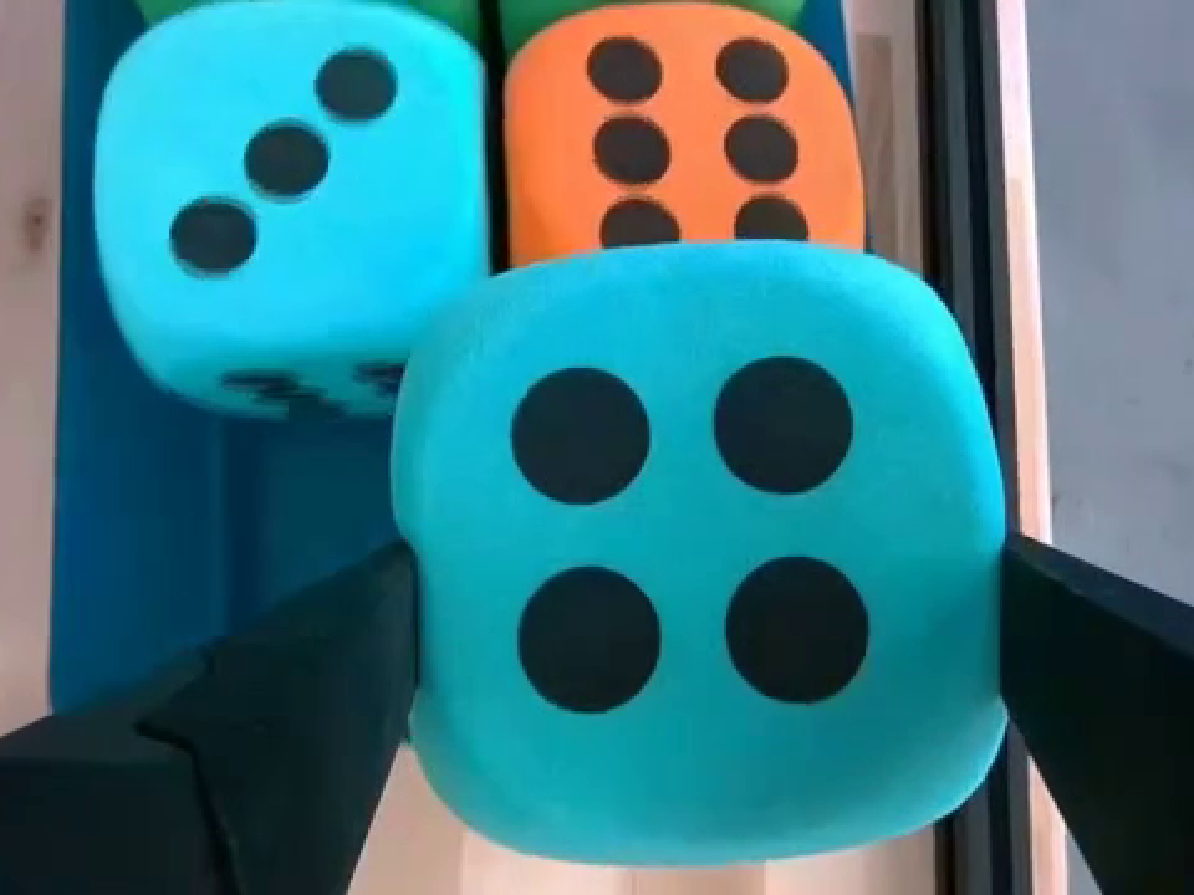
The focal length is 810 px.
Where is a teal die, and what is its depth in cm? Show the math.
Location: (289, 150)
Edges: (95, 214), (485, 204)
Size in pixels = √((485 − 95)² + (214 − 204)²) = 390 px
Actual size ≈ 7.8 cm
Distance = focal length × actual size ÷ size in pixels = 810 × 7.8 ÷ 390 = 16.2 cm
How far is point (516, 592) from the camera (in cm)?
9.8
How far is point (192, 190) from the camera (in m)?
0.163
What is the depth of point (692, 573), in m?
0.098
